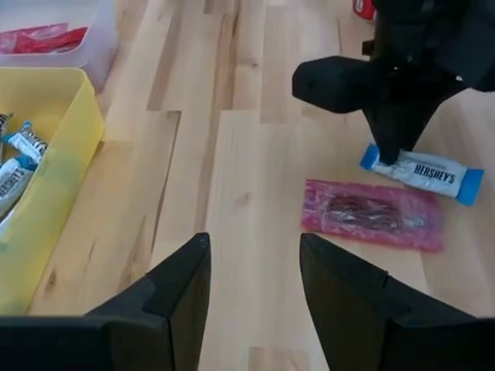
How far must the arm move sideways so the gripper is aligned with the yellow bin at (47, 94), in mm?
That's 202 mm to the left.

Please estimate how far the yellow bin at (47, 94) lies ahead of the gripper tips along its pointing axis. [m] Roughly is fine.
0.27 m forward.

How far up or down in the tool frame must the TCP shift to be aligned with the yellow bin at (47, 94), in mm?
Go 29 mm up.

